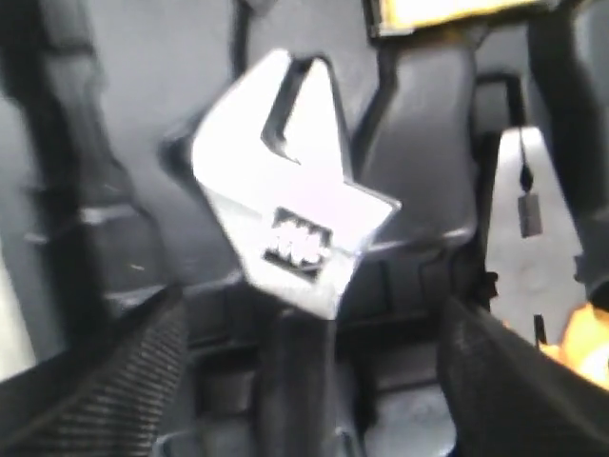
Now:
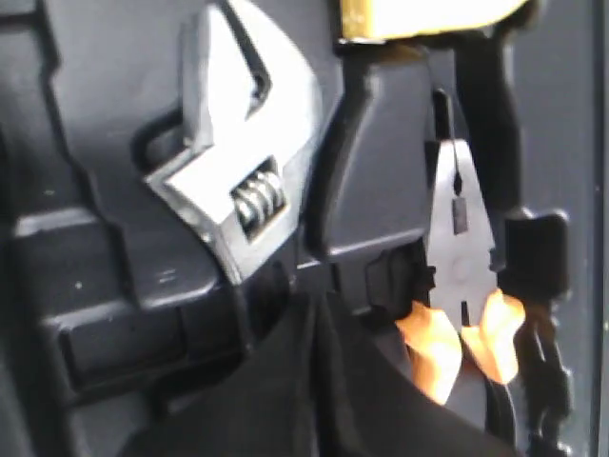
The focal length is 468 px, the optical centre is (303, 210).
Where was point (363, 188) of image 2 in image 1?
[392, 186]
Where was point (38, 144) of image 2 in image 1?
[102, 148]
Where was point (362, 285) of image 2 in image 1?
[417, 286]
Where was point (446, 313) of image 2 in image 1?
[515, 326]
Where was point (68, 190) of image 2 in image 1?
[127, 187]
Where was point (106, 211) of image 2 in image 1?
[145, 206]
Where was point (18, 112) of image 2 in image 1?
[86, 122]
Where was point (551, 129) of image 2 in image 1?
out of view
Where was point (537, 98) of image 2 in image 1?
out of view
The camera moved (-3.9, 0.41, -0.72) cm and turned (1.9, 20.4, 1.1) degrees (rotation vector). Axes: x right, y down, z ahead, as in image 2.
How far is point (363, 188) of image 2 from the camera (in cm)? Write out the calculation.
Same point in image 1: (392, 186)
Lens distortion: small
Without the rotation = (392, 186) rotated by (-1.9, -20.4, -1.1) degrees = (223, 202)
Shift in x = 223 - 363 = -140 px
Pixels from centre = 223 - 303 = -80 px
Depth = (focal length * move right - pixels from centre * move ahead) / shift = (468 * (-3.9) - (-80) * (-0.72)) / (-140) = (-1825.2 - 57.6) / (-140) = -1882.8 / (-140) = 13.4 cm
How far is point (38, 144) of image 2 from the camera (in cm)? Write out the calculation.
Same point in image 1: (102, 148)
Lens distortion: small
Without the rotation = (102, 148) rotated by (-1.9, -20.4, -1.1) degrees = (-143, 156)
Shift in x = -143 - 38 = -181 px
Pixels from centre = -143 - 303 = -446 px
Depth = (focal length * move right - pixels from centre * move ahead) / shift = (468 * (-3.9) - (-446) * (-0.72)) / (-181) = (-1825.2 - 321.12) / (-181) = -2146.32 / (-181) = 11.9 cm
